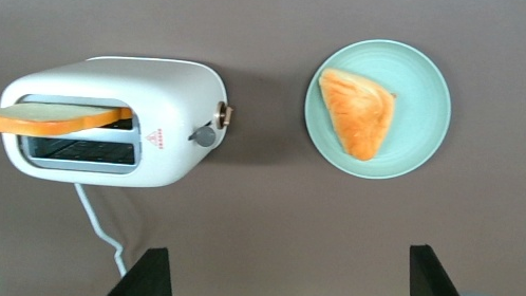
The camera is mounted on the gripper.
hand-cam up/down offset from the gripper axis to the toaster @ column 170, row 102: 0.7 inches up.
